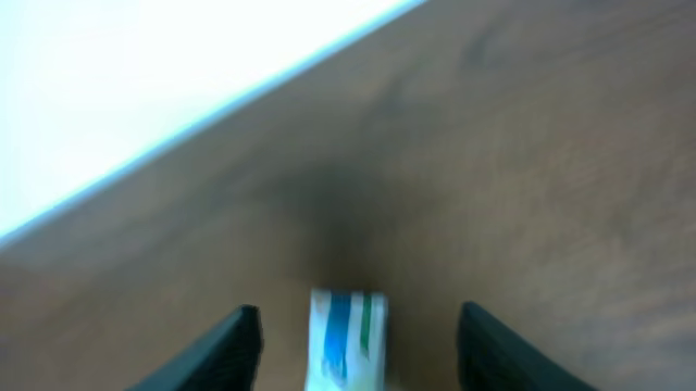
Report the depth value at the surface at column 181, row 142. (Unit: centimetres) 38.4cm
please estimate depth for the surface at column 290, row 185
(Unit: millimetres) 319mm
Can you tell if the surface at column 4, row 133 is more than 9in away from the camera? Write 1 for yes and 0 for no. 1
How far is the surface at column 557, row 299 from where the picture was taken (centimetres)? 22.3cm
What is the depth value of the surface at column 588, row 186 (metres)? 0.242m
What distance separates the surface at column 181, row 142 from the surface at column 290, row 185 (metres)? 0.155m
